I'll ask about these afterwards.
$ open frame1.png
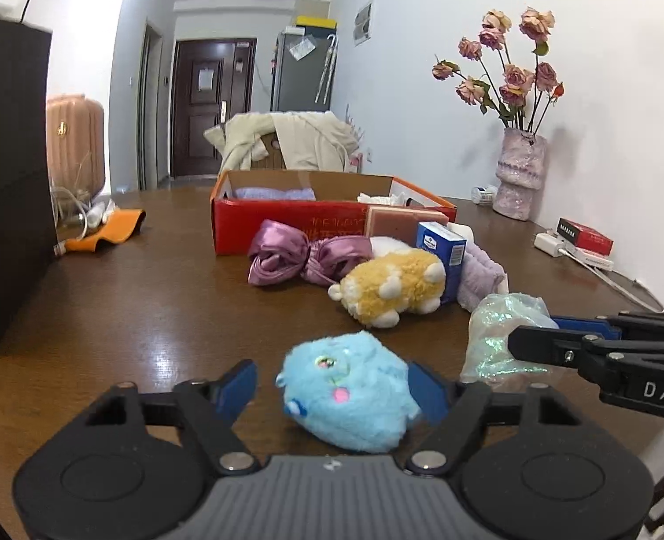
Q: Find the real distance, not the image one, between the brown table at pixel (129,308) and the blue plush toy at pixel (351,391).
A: ~9.1 inches
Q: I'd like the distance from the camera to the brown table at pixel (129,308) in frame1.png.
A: ~10.7 inches
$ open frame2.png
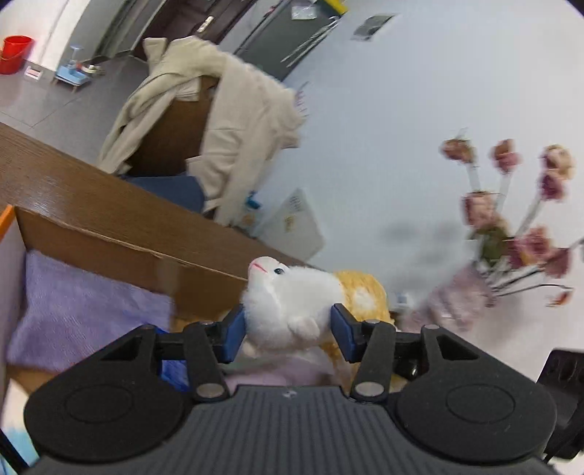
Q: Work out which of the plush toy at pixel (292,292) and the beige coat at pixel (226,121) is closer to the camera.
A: The plush toy
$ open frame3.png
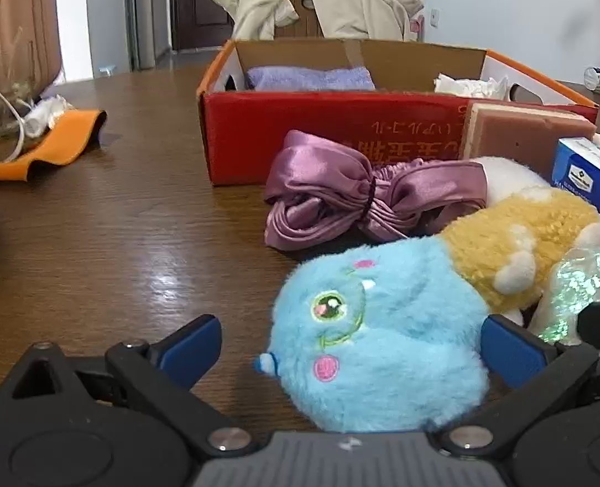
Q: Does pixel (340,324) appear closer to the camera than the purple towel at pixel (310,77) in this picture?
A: Yep
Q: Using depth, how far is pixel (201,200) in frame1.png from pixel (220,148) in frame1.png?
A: ~27.9 inches
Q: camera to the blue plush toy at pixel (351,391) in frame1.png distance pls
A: ~6.5 inches
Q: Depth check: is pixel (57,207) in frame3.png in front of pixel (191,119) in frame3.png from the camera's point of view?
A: Yep
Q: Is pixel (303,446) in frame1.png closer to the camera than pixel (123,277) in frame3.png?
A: Yep
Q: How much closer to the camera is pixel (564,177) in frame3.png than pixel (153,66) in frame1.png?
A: 112.6 inches
